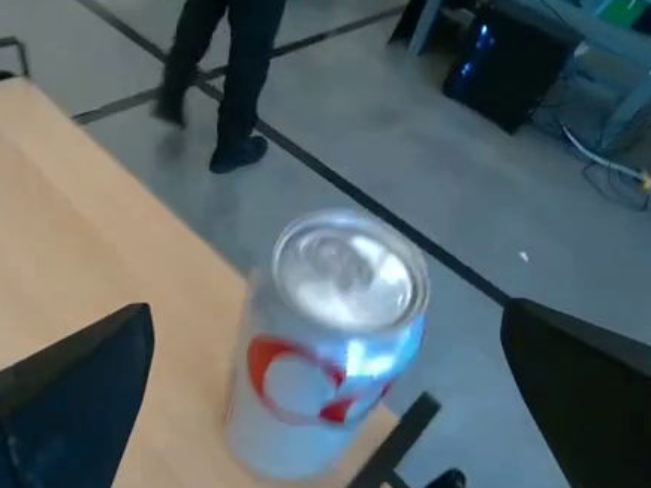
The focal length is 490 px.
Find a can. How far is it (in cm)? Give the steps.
Pixel: (338, 291)
Edge pixels: (248, 295), (382, 394)
Size in pixels = √((382 − 248)² + (394 − 295)²) = 167 px
True size ≈ 5.7 cm
Depth = focal length × true size / size in pixels = 490 × 5.7 / 167 = 16.7 cm
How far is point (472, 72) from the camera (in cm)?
237.1
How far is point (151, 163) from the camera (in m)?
1.747
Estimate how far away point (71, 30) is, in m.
2.237
